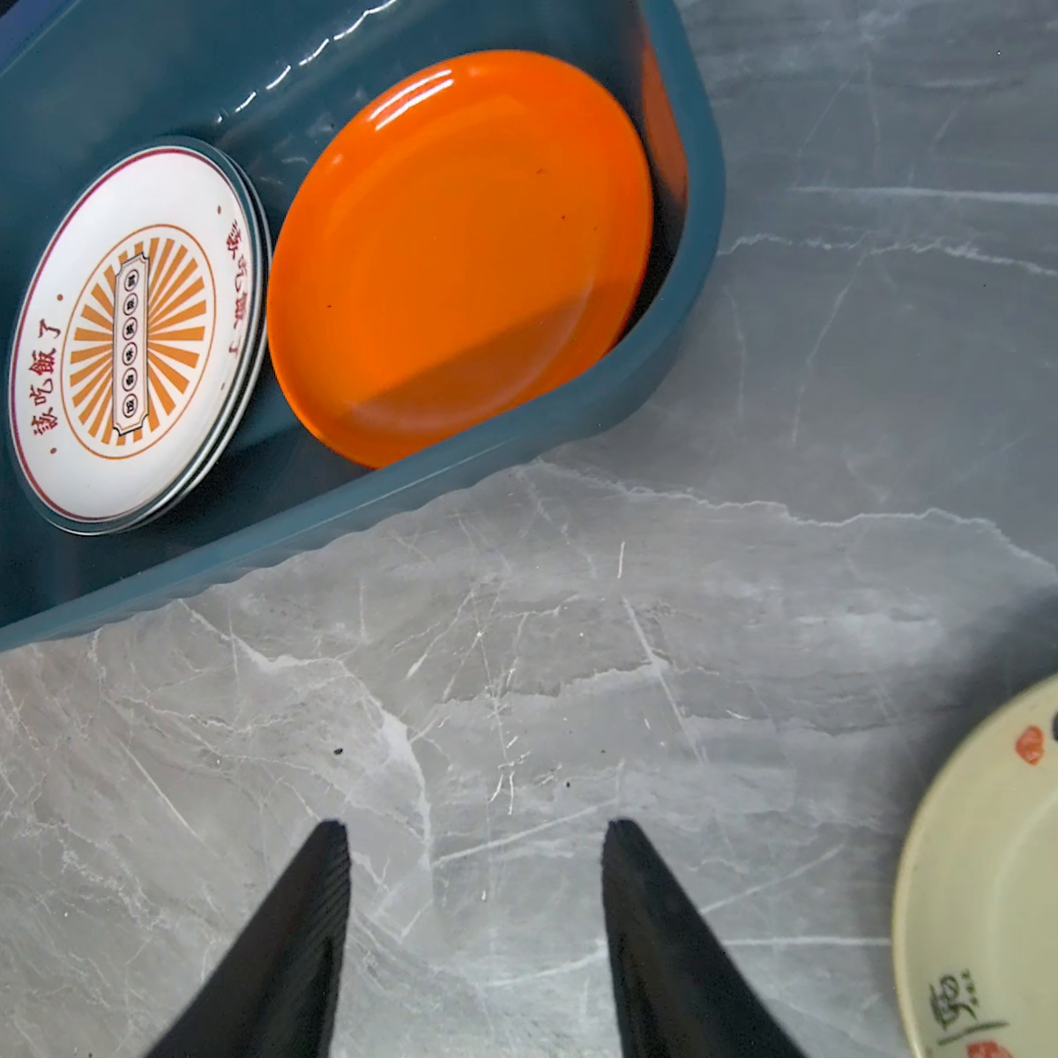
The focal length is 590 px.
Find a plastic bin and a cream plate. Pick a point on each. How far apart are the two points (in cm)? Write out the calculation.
Plastic bin: pixel (256, 78), depth ≈ 28.3 cm
Cream plate: pixel (137, 321), depth ≈ 29.0 cm
Offset in the image plane ≈ 12.2 cm
Depth offset = 29.0 − 28.3 = 0.7 cm
Distance = √(offset in the image plane² + depth offset²) = √(12.2² + 0.7²) = 12.2 cm
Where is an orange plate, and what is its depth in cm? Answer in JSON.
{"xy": [467, 233], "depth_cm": 22.7}
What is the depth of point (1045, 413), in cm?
16.2
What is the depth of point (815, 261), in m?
0.191
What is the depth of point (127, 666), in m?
0.287
